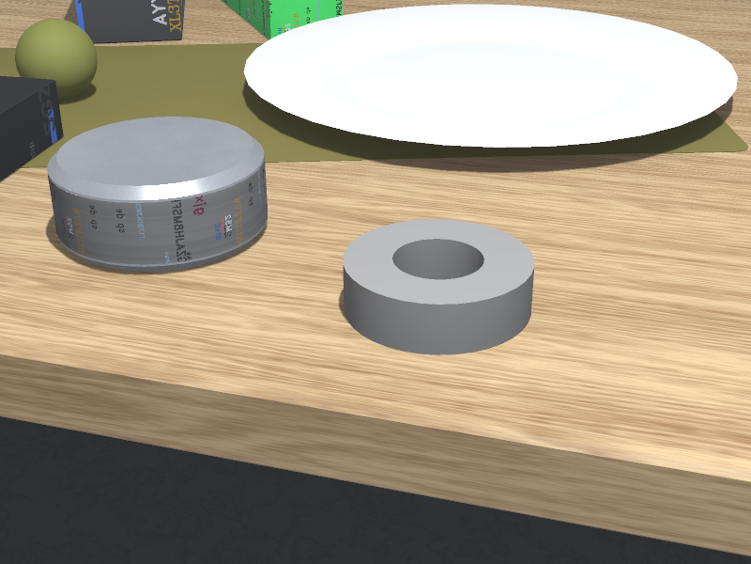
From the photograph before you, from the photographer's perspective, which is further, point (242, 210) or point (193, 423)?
point (242, 210)

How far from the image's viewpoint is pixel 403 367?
358 millimetres

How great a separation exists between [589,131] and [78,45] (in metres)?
0.271

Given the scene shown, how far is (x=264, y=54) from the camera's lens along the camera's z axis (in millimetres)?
630

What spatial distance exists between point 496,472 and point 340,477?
51 mm

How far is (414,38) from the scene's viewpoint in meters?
0.685

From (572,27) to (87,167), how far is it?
0.374 metres

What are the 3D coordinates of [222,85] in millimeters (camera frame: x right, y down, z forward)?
(-86, -111, 625)

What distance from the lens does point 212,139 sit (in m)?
0.446

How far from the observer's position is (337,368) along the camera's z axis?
1.171 ft

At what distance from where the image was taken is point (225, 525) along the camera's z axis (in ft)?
5.352

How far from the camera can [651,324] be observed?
38.1 centimetres

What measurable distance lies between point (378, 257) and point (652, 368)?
100mm

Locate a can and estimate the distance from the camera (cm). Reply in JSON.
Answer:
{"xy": [159, 193], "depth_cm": 40.3}

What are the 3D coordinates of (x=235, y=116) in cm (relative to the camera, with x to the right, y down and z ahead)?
(-7.3, -8.7, 57.7)

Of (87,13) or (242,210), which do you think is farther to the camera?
(87,13)

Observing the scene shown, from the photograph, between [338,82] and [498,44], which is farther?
[498,44]

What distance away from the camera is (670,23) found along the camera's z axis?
29.11 inches
